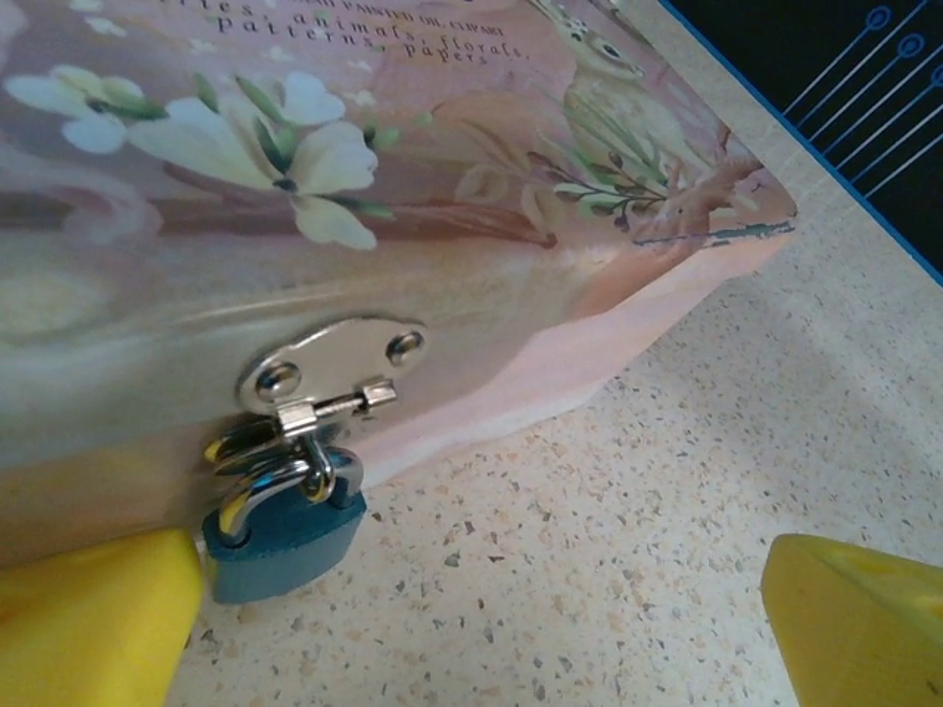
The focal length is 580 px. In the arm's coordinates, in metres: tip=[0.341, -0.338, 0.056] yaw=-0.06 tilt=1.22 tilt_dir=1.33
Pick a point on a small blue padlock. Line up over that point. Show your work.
Small blue padlock: pixel (288, 529)
Where the gripper would land: (388, 627)
Offset right in the image: about -0.029 m
Offset up in the image: about 0.003 m
Image right, in the arm's axes = (cos(yaw), sin(yaw)) = (cos(-0.06), sin(-0.06)) = (0.998, -0.060)
Image up, in the arm's axes = (-sin(yaw), cos(yaw)) = (0.060, 0.998)
Move = offset right * image right + offset up * image up = -0.029 * (0.998, -0.060) + 0.003 * (0.060, 0.998) = (-0.029, 0.005) m
Target = tip + move = (0.341, -0.338) + (-0.029, 0.005) = (0.312, -0.333) m
Distance to move = sqrt((-0.029)^2 + 0.005^2) = 0.029 m
Lined up to begin with (within 0.02 m)? 0.029 >= 0.02, so no
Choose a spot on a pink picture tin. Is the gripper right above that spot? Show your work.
Pink picture tin: pixel (442, 221)
Where the gripper would land: (388, 627)
Offset right in the image: about -0.026 m, ignoring height (the point only appears right of the landing spot because of the viewpoint)
Offset up in the image: about 0.026 m
Image right, in the arm's axes = (cos(yaw), sin(yaw)) = (cos(-0.06), sin(-0.06)) = (0.998, -0.060)
Image up, in the arm's axes = (-sin(yaw), cos(yaw)) = (0.060, 0.998)
Move = offset right * image right + offset up * image up = -0.026 * (0.998, -0.060) + 0.026 * (0.060, 0.998) = (-0.024, 0.028) m
Target = tip + move = (0.341, -0.338) + (-0.024, 0.028) = (0.317, -0.310) m
Distance to move = sqrt((-0.024)^2 + 0.028^2) = 0.037 m
Lined up (within 0.02 m)? 0.037 >= 0.02, so no
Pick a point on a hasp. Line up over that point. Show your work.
Hasp: pixel (332, 368)
Where the gripper would land: (388, 627)
Offset right in the image: about -0.034 m
Offset up in the image: about 0.008 m
Image right, in the arm's axes = (cos(yaw), sin(yaw)) = (cos(-0.06), sin(-0.06)) = (0.998, -0.060)
Image up, in the arm's axes = (-sin(yaw), cos(yaw)) = (0.060, 0.998)
Move = offset right * image right + offset up * image up = -0.034 * (0.998, -0.060) + 0.008 * (0.060, 0.998) = (-0.033, 0.010) m
Target = tip + move = (0.341, -0.338) + (-0.033, 0.010) = (0.308, -0.328) m
Distance to move = sqrt((-0.033)^2 + 0.010^2) = 0.034 m
Lined up to begin with (within 0.02 m)? 0.034 >= 0.02, so no
